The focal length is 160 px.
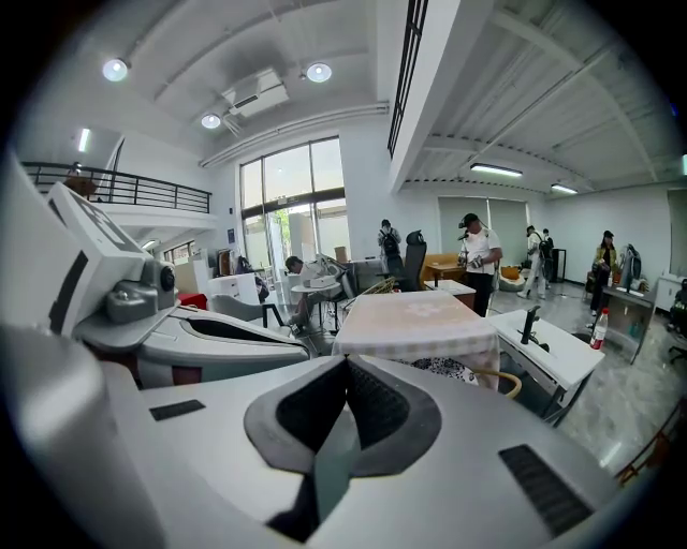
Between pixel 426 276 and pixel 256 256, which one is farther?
pixel 256 256

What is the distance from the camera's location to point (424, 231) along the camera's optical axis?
3875 millimetres

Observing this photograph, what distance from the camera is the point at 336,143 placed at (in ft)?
13.209

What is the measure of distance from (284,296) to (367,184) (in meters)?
3.468

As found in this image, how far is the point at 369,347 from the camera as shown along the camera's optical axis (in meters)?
0.551

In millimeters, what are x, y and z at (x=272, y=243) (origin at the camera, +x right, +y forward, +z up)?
(-2388, 4861, 987)

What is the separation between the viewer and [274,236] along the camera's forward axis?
4850 millimetres

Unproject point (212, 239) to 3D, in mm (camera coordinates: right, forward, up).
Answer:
(-4709, 4635, 1229)

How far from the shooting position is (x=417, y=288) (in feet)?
5.471

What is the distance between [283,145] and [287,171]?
2.747ft

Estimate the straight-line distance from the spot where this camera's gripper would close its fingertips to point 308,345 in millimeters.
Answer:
1873

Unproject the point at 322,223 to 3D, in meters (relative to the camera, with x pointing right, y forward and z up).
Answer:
(-0.707, 4.571, 1.496)

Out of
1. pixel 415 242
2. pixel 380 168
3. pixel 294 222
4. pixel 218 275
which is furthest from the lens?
pixel 218 275

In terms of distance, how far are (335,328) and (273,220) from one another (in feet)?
13.851

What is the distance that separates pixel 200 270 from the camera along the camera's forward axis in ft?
7.186

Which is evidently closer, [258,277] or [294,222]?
[294,222]

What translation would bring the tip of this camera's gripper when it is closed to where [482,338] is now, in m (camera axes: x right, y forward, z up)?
(0.493, 0.351, -0.175)

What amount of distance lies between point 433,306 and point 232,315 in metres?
1.407

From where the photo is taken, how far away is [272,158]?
14.151 feet

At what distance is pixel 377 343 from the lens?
553mm

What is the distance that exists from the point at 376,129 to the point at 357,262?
381.2 centimetres

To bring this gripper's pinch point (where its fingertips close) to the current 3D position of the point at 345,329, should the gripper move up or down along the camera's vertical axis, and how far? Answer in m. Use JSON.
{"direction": "down", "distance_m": 0.186}

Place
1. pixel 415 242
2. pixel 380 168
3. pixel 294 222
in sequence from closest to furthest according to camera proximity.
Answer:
pixel 415 242 < pixel 294 222 < pixel 380 168

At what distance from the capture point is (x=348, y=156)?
12.658 feet

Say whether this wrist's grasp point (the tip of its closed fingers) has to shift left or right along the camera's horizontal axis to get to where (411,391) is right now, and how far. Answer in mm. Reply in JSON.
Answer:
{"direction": "right", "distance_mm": 36}

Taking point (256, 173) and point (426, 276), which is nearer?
point (426, 276)

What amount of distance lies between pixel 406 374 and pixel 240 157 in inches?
259.87
